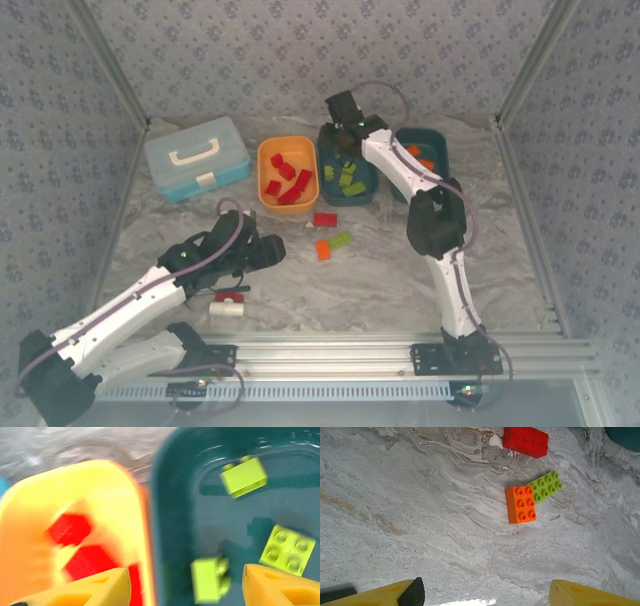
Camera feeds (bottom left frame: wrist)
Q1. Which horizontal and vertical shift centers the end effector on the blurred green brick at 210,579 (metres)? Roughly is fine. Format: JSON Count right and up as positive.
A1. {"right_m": 0.02, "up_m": -0.07}

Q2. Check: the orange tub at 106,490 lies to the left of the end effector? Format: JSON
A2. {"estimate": true}

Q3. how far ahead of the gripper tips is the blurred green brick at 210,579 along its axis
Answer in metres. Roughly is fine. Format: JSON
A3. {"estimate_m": 0.06}

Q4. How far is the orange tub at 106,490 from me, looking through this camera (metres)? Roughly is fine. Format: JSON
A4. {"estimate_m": 0.25}

